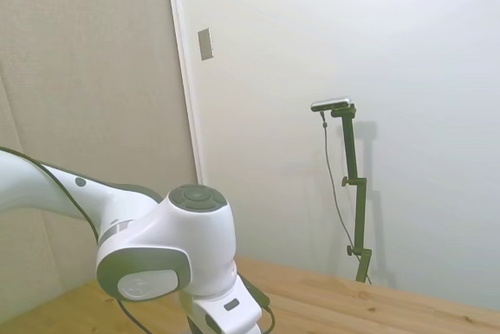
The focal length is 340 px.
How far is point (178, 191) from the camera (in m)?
0.416
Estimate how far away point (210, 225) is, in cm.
39.7
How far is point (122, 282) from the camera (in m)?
0.391
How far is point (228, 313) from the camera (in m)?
0.444
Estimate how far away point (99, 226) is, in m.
0.487
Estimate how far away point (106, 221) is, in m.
0.456
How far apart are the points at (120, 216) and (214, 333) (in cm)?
22.3
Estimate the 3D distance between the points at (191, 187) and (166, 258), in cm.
9.4
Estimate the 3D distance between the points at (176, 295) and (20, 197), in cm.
29.3
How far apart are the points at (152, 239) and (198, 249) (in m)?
0.055
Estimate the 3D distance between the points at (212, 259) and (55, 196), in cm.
22.0
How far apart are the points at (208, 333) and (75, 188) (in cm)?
29.0
